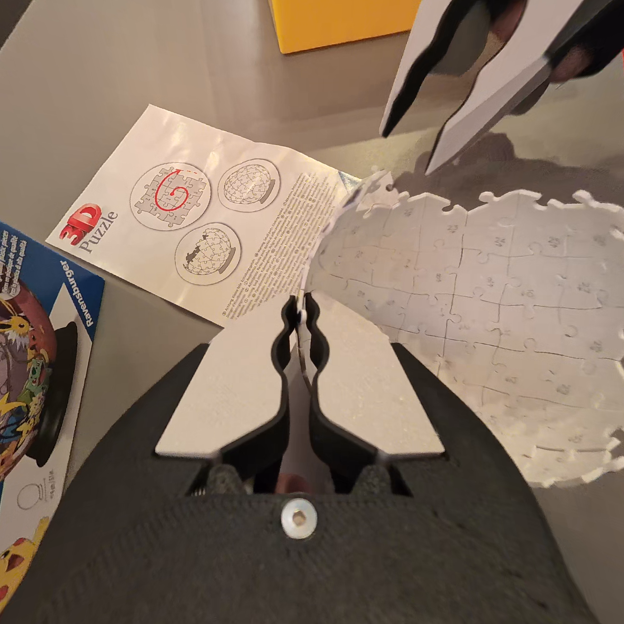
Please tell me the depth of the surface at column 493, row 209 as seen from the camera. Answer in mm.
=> The depth is 139 millimeters.
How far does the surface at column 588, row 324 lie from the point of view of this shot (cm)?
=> Close to 12.4 centimeters.
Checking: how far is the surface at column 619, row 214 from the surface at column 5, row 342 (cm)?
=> That's roughly 27.1 centimeters.
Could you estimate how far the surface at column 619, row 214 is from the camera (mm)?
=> Its depth is about 113 millimeters.
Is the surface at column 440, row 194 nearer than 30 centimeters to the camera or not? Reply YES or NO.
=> YES
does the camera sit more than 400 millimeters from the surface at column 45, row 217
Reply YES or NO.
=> NO
